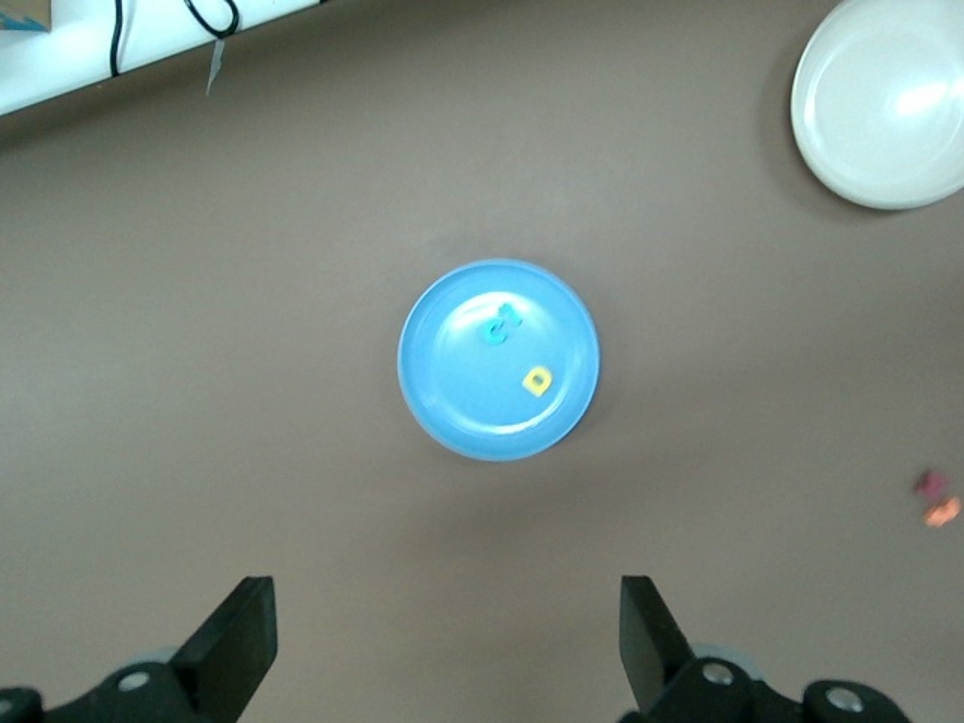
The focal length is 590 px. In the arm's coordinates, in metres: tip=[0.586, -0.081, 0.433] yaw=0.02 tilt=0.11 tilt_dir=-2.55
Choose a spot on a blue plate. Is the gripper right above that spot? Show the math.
Blue plate: at (500, 342)
Going straight down, the gripper lands at: (517, 365)
Gap right in the picture: about -0.018 m
Gap up in the picture: about 0.023 m
Picture right, in the arm's axes = (cos(yaw), sin(yaw)) = (cos(0.02), sin(0.02)) = (1.000, 0.020)
Picture up, in the arm's axes = (-sin(yaw), cos(yaw)) = (-0.020, 1.000)
Move = gap right * picture right + gap up * picture up = -0.018 * (1.000, 0.020) + 0.023 * (-0.020, 1.000) = (-0.018, 0.023) m
New position = tip + move = (0.586, -0.081) + (-0.018, 0.023) = (0.568, -0.058) m
Distance to move = sqrt((-0.018)^2 + 0.023^2) = 0.029 m
Lined up (within 0.02 m)? 0.029 >= 0.02, so no
